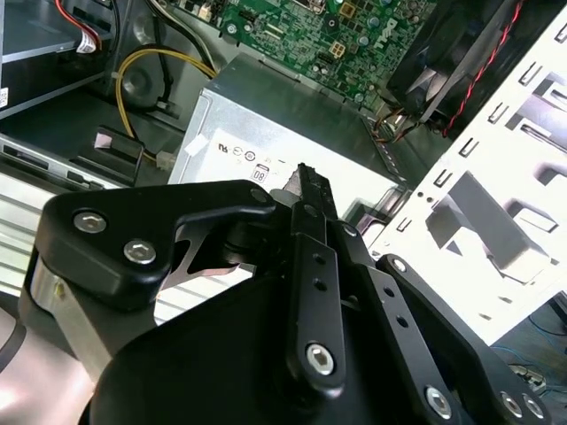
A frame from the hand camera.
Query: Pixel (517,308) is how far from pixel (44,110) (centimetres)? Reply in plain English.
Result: Straight line: 60.6 cm.
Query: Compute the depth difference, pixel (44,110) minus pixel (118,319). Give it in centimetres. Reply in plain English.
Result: Depth difference is 19.1 cm.
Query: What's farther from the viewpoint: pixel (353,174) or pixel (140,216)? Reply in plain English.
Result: It's pixel (353,174).
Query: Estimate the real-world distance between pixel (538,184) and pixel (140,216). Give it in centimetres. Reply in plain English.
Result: That's roughly 43.7 cm.
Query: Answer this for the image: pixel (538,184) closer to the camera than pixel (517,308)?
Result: Yes
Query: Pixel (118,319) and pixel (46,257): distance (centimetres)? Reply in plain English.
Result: 2.1 cm or so.
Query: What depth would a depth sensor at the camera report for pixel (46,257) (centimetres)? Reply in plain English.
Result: Estimated at 7.3 cm.
